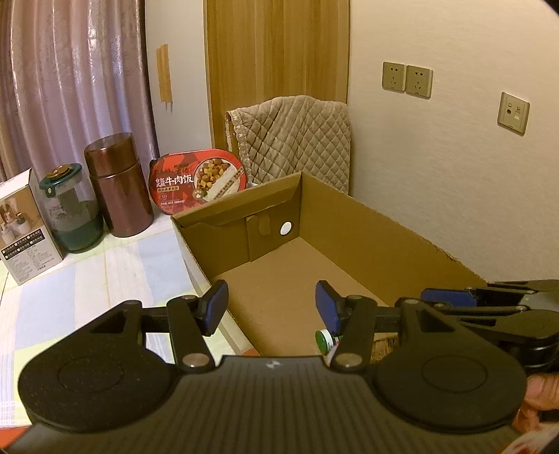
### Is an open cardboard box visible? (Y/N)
Y

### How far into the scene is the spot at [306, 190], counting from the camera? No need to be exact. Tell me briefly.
Around 40 centimeters.

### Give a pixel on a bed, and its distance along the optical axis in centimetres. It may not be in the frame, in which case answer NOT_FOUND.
NOT_FOUND

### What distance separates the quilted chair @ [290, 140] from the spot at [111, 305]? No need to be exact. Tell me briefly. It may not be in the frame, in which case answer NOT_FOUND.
Roughly 56 centimeters.

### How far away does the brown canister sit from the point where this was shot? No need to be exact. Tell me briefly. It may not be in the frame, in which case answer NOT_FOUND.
Around 42 centimeters.

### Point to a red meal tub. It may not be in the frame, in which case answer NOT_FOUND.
[197, 180]

